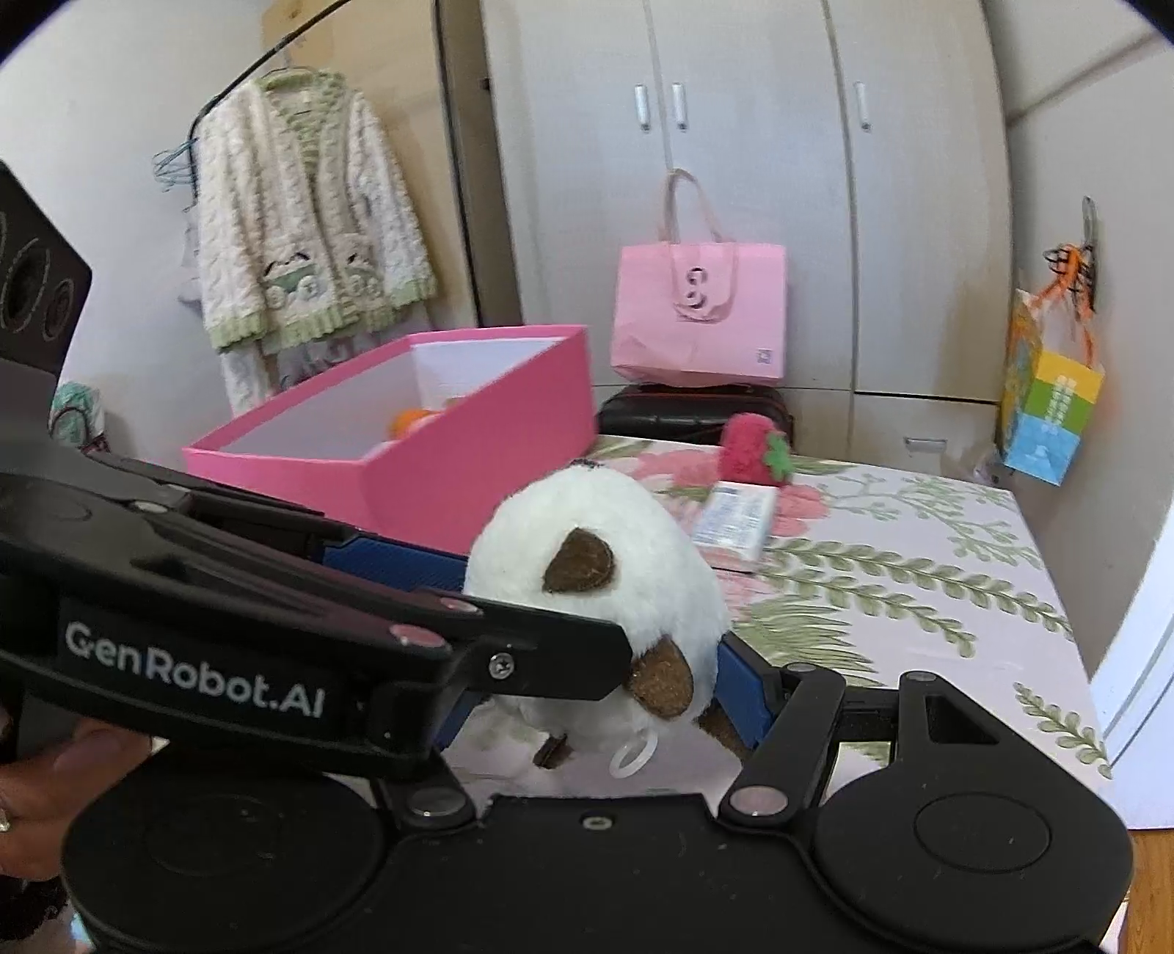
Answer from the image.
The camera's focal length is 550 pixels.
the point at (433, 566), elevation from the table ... 10.8 cm
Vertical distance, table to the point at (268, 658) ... 16.0 cm
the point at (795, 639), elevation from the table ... 0.0 cm
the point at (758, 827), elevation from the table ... 14.3 cm
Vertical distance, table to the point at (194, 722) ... 15.7 cm
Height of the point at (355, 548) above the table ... 12.2 cm
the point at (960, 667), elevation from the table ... 0.0 cm
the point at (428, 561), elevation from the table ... 10.9 cm
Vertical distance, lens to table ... 19.9 cm
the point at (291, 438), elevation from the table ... 7.1 cm
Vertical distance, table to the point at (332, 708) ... 15.0 cm
